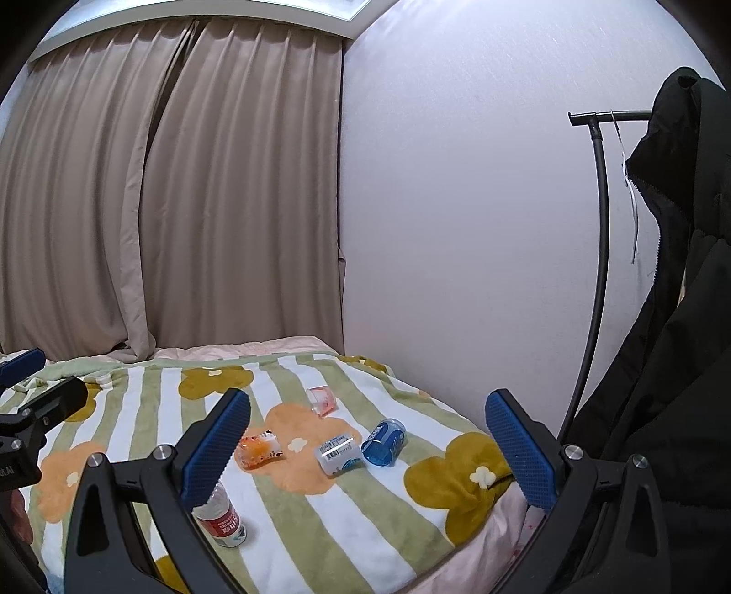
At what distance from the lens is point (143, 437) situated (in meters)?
0.446

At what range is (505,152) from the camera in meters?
0.589

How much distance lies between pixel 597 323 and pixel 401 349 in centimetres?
75.8

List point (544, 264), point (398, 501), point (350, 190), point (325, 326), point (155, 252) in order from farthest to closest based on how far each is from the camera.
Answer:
point (325, 326) → point (350, 190) → point (155, 252) → point (544, 264) → point (398, 501)

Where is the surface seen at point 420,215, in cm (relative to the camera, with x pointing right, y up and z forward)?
(17.8, 31.9, 89.1)

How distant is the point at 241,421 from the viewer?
0.098 metres

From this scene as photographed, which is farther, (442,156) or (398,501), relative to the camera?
(442,156)

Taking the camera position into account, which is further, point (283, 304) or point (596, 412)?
point (283, 304)

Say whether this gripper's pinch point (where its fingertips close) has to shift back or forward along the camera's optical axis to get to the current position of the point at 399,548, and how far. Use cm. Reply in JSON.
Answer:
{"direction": "forward", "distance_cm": 15.8}

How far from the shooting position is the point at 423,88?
2.576ft

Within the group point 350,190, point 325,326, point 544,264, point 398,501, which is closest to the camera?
point 398,501

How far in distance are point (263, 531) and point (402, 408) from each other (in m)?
0.435

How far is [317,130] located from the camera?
124.7cm

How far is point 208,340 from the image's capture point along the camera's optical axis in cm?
114.8

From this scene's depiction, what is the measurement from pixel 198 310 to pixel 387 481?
1105mm

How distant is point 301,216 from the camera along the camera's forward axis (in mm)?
1268

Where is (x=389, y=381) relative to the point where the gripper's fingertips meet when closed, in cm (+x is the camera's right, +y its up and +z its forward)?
(6.3, -16.1, 64.2)

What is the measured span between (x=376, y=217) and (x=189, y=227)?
82.2cm

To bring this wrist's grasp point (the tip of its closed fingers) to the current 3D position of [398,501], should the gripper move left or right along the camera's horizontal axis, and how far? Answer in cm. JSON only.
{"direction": "right", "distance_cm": 4.8}

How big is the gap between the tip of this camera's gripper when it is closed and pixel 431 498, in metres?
0.365

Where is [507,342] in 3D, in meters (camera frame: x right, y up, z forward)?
(0.360, -0.082, 0.655)

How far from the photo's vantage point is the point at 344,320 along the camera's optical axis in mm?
1371

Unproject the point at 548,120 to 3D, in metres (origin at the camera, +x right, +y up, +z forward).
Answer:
(0.447, 0.470, 0.462)

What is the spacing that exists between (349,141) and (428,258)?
817 millimetres

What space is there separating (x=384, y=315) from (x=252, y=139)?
3.433 ft

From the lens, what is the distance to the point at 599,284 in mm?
291

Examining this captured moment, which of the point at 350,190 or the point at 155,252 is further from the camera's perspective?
the point at 350,190
